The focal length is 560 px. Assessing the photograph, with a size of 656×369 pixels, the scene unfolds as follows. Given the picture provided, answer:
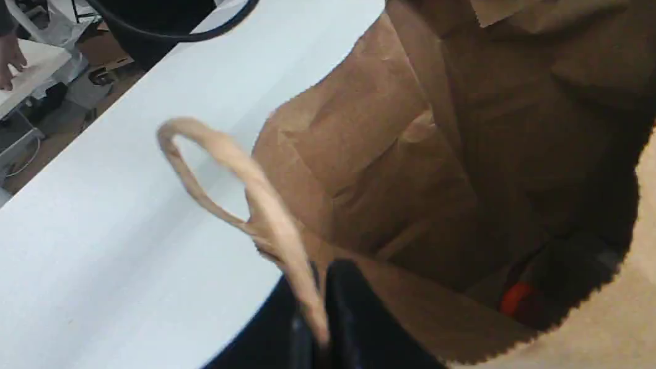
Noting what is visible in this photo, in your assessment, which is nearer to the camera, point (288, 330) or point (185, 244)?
point (288, 330)

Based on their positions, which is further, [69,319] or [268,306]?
[69,319]

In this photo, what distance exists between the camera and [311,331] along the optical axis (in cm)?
9.1

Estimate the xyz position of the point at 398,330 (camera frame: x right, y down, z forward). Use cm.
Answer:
(1.1, 2.2, 8.6)

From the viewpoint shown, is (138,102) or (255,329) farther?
(138,102)

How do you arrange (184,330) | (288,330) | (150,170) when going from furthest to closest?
(150,170) > (184,330) > (288,330)

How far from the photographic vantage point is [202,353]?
52.4cm

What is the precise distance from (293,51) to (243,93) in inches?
3.68

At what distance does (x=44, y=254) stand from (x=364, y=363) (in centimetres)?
76.9

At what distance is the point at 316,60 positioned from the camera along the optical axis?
0.752 metres

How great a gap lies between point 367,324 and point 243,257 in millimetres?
501

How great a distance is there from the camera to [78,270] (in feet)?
2.264

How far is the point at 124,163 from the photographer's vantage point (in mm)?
802

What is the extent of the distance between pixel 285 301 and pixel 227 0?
100.0 cm

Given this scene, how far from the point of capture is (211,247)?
60.9cm

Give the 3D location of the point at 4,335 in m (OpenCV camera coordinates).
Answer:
(-0.381, 0.178, 0.670)

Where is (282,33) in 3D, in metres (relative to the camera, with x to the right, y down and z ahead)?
(-0.069, -0.229, 0.845)

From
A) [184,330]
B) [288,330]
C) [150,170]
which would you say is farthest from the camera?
[150,170]

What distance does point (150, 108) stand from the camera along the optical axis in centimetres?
87.5

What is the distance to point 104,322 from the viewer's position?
1.999 ft

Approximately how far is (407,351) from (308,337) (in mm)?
16

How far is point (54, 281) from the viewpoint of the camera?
2.283ft

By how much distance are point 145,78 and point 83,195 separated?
249mm
